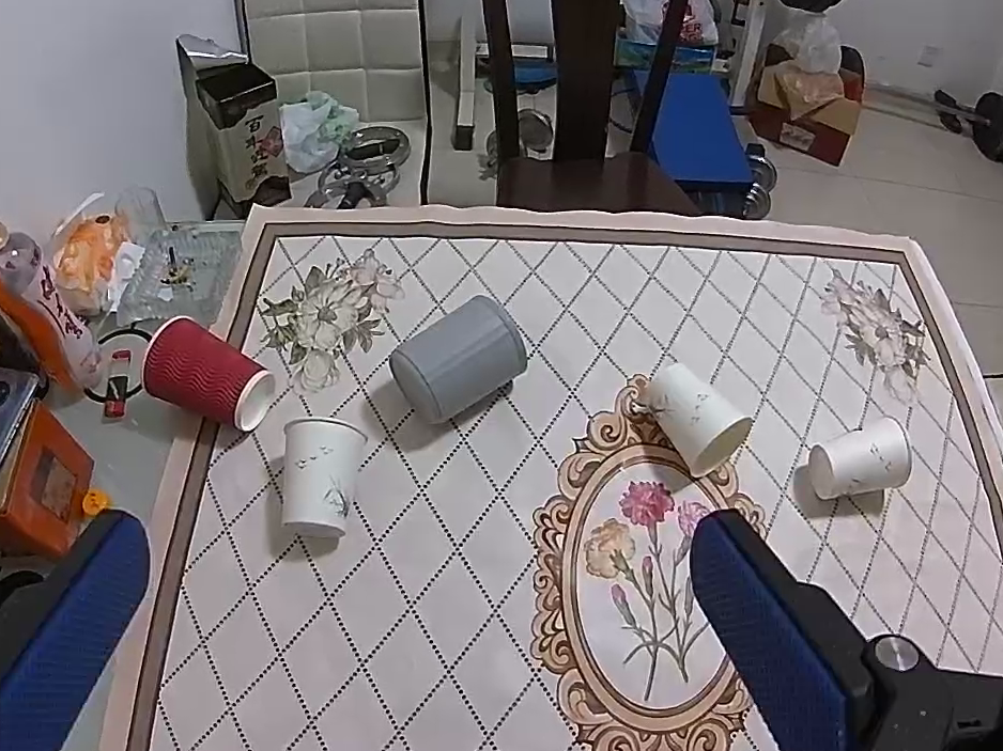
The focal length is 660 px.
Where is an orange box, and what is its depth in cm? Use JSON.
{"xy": [28, 514], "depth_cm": 46.9}
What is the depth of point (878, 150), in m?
2.042
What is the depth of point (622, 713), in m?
0.425
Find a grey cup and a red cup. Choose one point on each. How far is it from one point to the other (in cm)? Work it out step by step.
Grey cup: pixel (450, 364), depth ≈ 55.9 cm
Red cup: pixel (195, 370), depth ≈ 57.4 cm
Difference in the image plane ≈ 23.0 cm
Depth difference = 57.4 − 55.9 = 1.5 cm
Distance = √(difference in the image plane² + depth difference²) = √(23.0² + 1.5²) = 23.0 cm
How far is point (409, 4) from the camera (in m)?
1.279
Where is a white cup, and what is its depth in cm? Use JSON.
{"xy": [706, 427], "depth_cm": 51.2}
